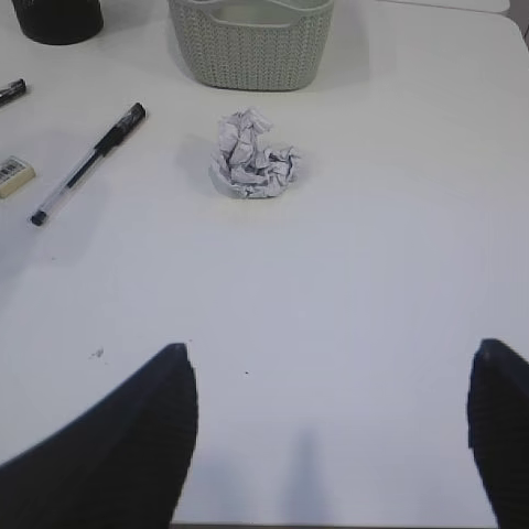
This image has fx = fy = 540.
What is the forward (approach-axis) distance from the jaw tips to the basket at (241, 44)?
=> 16.2 in
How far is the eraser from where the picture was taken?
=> 16.5 in
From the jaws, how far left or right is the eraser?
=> 9.3 in left
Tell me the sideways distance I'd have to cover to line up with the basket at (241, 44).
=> 2.8 in left
